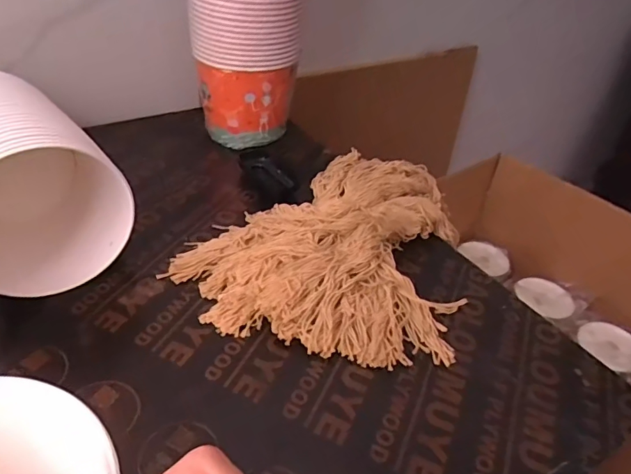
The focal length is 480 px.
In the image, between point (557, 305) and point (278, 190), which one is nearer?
point (278, 190)

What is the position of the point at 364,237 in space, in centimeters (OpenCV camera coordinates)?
(5.5, 0.0, 53.9)

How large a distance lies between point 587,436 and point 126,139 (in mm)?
737

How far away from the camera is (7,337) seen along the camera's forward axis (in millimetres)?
452

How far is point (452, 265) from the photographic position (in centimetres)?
60.5

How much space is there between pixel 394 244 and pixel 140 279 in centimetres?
30.9

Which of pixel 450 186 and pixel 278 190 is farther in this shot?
pixel 450 186

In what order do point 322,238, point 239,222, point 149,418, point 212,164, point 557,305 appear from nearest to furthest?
point 149,418 → point 322,238 → point 239,222 → point 212,164 → point 557,305

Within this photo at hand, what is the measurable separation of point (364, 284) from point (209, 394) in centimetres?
19.2

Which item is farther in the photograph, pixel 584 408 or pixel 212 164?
pixel 212 164

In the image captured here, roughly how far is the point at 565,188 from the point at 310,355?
2.743 feet

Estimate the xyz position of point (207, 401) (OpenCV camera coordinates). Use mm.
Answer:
(-96, 146, 423)

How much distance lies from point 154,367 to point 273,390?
0.371 feet

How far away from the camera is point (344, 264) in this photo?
20.16 inches

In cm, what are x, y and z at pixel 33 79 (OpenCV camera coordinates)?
(-43.0, -24.0, 73.0)

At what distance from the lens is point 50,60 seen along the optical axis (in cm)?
73.1

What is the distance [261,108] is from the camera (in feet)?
2.465

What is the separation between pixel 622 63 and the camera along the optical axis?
200.3 centimetres

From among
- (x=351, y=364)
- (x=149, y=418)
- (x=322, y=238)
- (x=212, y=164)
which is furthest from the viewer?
(x=212, y=164)

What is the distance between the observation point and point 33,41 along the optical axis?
709mm

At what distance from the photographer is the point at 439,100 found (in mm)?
1278

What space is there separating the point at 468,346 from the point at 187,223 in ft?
1.214

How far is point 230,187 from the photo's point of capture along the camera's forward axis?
27.71 inches
